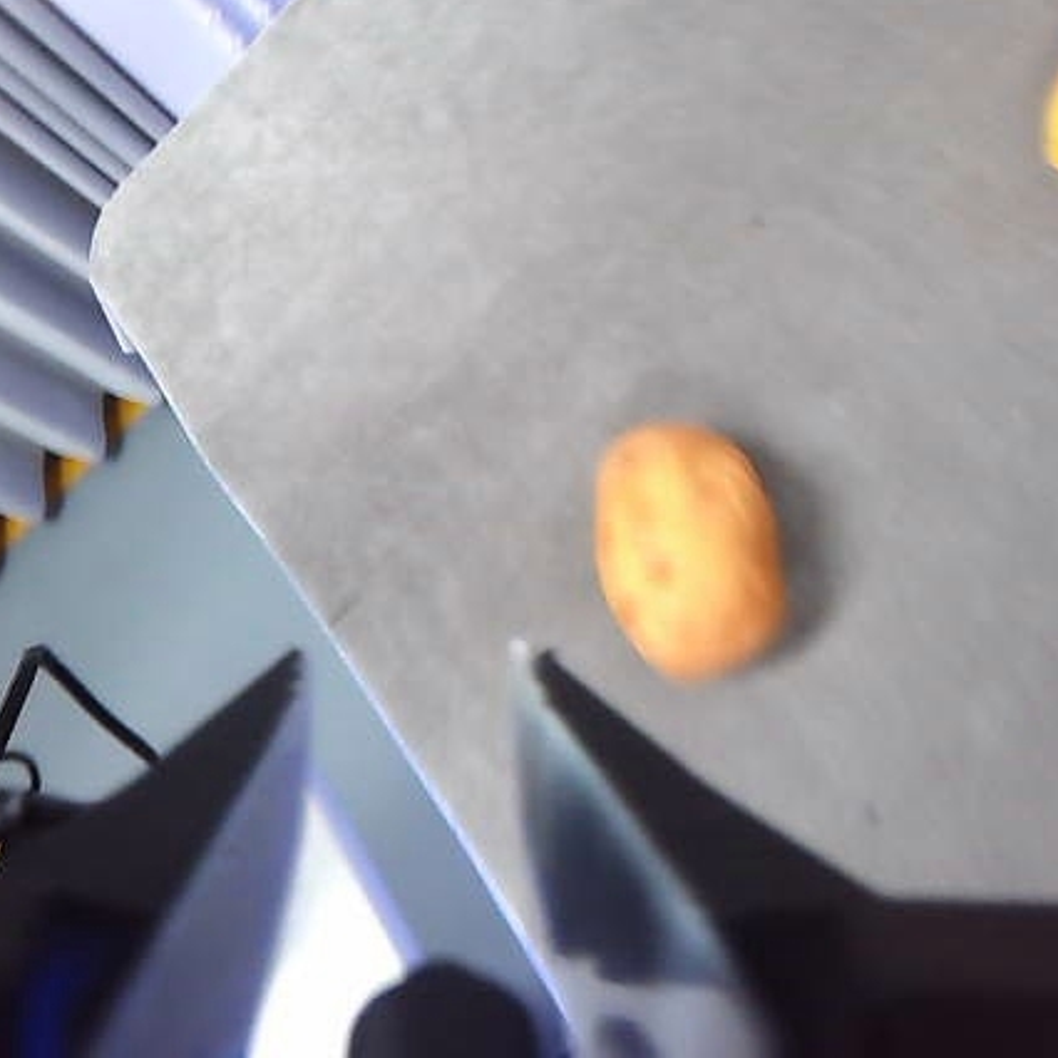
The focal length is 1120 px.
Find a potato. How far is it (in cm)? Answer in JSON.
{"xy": [689, 550], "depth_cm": 37.0}
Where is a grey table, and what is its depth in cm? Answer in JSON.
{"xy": [656, 165], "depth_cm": 49.7}
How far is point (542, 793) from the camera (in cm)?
11.5
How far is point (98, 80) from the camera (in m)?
1.304
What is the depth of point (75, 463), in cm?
179.2
